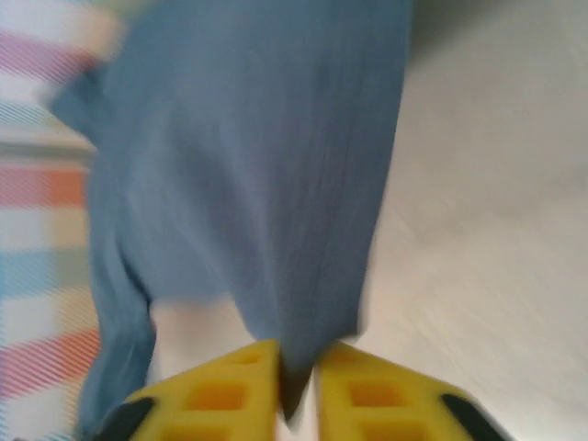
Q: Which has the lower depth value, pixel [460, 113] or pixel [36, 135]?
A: pixel [460, 113]
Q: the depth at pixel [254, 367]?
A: 2.9 in
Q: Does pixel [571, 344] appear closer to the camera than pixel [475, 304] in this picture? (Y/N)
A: Y
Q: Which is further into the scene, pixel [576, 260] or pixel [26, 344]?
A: pixel [26, 344]
